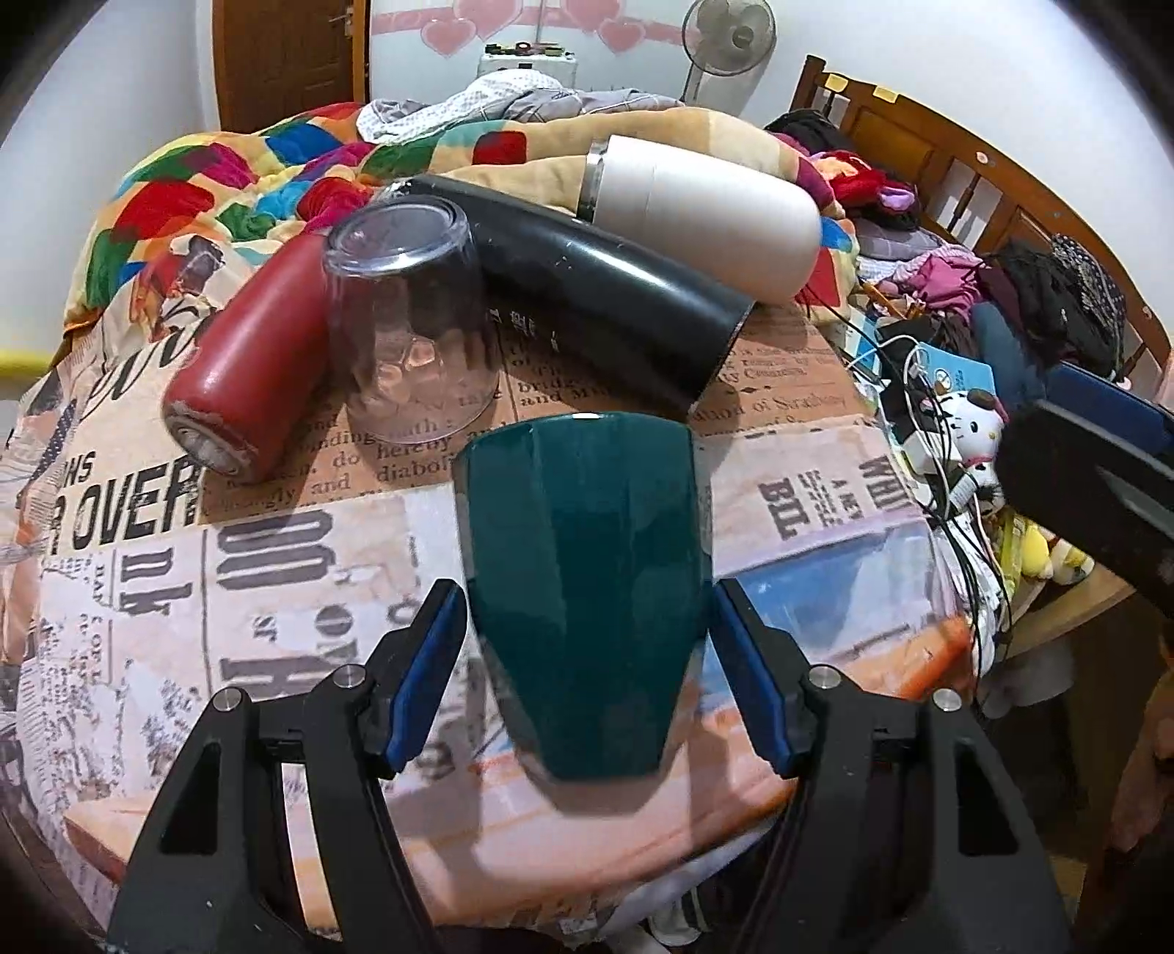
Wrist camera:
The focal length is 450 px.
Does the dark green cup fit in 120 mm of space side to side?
yep
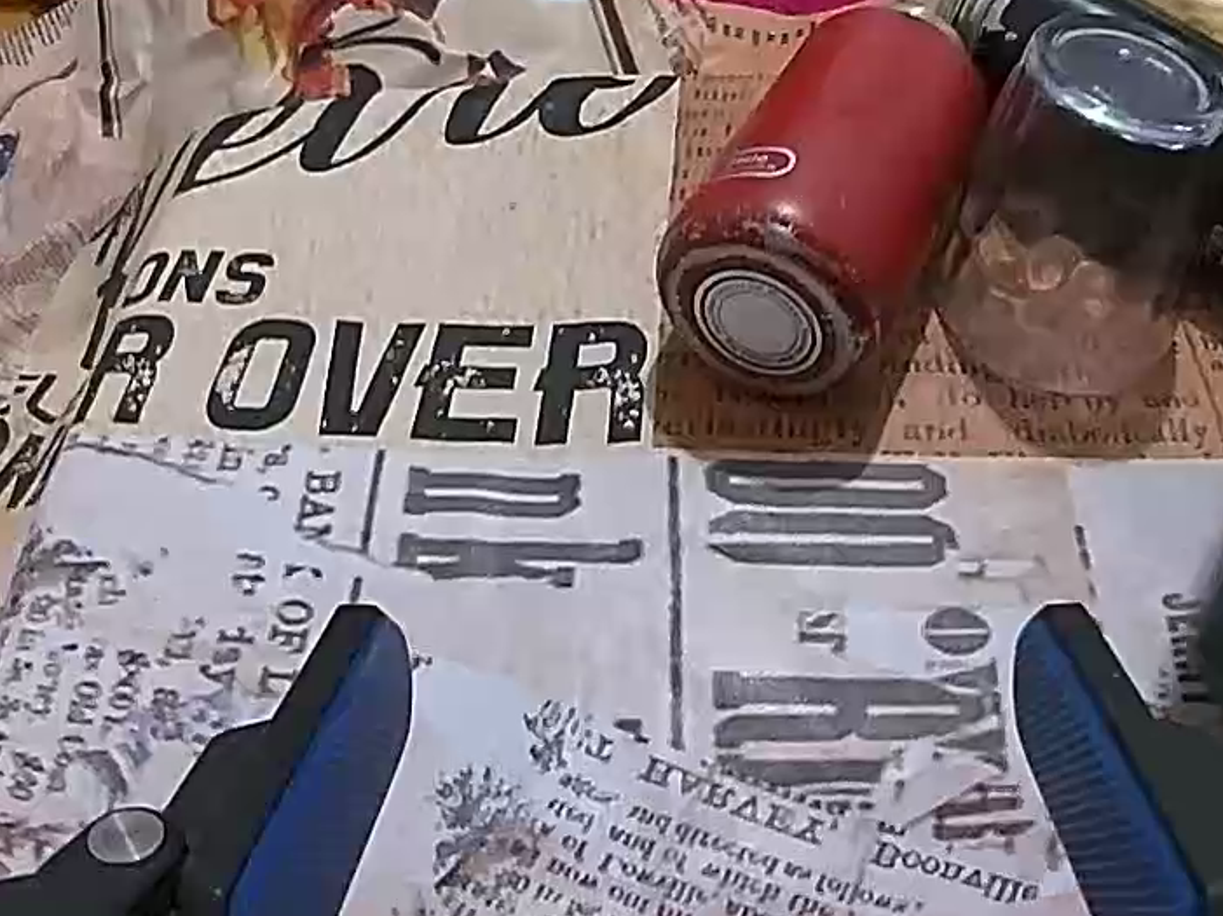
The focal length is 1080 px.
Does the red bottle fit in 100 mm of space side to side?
yep
